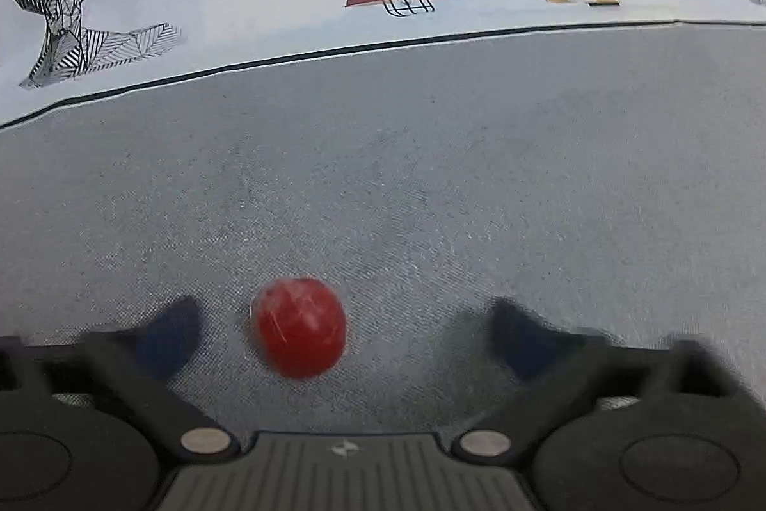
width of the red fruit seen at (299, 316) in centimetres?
2.8 cm
